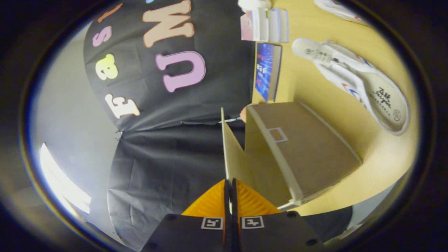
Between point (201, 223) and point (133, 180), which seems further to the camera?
point (133, 180)

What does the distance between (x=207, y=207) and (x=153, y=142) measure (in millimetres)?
1055

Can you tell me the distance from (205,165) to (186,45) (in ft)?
2.875

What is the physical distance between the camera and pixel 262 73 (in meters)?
0.495

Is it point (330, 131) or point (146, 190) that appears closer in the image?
point (330, 131)

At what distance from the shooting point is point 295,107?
0.960 ft

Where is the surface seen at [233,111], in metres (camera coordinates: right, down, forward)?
(0.078, -0.131, 1.013)

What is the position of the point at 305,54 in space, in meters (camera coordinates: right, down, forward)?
(0.121, -0.127, 0.142)

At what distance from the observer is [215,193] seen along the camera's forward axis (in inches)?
4.31

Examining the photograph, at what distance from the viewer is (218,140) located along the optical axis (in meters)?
0.917

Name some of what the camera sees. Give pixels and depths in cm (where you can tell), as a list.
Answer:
- blue book (267, 70): 43.9 cm
- brown cardboard storage box (312, 150): 17.3 cm
- white shoe (355, 78)

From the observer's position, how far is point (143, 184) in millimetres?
719

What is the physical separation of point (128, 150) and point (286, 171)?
125.6 centimetres

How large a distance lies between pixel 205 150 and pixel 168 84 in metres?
0.596

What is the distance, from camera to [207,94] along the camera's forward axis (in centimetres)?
91.9

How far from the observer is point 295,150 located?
179 mm

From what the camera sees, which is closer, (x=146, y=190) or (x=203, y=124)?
(x=146, y=190)

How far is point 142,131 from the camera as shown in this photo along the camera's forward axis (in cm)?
107.2
